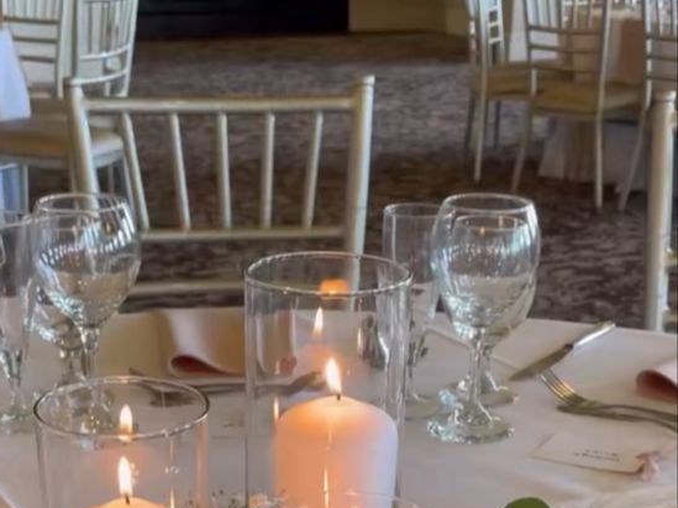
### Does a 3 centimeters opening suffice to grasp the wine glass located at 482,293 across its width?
No

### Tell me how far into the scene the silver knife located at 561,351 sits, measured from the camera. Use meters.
About 1.739 meters

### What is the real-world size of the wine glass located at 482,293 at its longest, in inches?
About 7.6 inches

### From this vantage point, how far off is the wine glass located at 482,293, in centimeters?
About 158.1 centimeters

